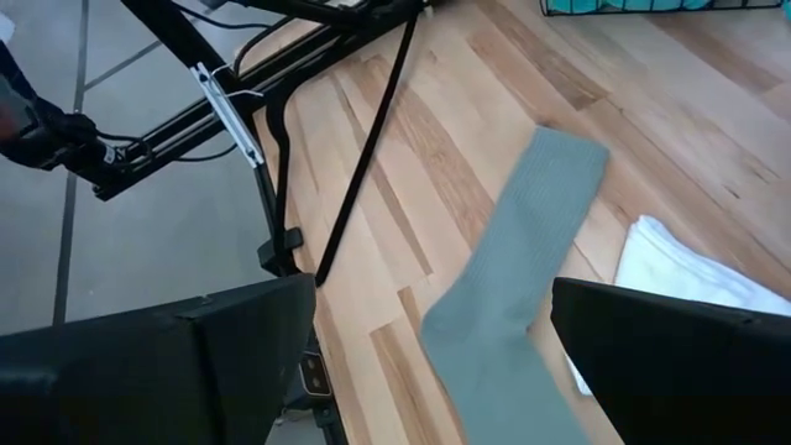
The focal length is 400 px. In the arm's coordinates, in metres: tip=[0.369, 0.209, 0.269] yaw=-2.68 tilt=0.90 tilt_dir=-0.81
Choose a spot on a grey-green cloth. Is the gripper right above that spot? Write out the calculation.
Grey-green cloth: pixel (513, 267)
Going straight down, the gripper lands at: (521, 389)
Error right in the image: about 0.007 m
Error up in the image: about 0.110 m
Image right, in the arm's axes = (cos(yaw), sin(yaw)) = (cos(-2.68), sin(-2.68)) = (-0.895, -0.445)
Image up, in the arm's axes = (-sin(yaw), cos(yaw)) = (0.445, -0.895)
Move = error right * image right + error up * image up = 0.007 * (-0.895, -0.445) + 0.110 * (0.445, -0.895) = (0.043, -0.102) m
New position = tip + move = (0.369, 0.209) + (0.043, -0.102) = (0.412, 0.107) m
Distance to move = sqrt(0.043^2 + (-0.102)^2) = 0.111 m
Lined up (within 0.02 m)? 0.111 >= 0.02, so no
